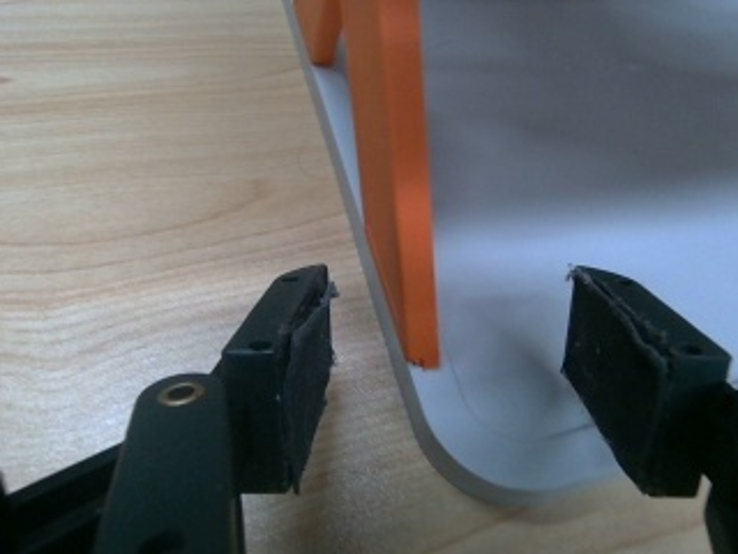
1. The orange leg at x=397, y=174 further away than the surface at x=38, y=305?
no
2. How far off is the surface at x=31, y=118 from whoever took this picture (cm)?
15.6 cm
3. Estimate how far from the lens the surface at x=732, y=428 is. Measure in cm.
6.1 cm
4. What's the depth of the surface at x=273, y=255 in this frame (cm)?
13.2 cm
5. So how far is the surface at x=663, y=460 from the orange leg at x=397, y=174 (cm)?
6.1 cm
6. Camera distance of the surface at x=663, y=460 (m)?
0.067 m
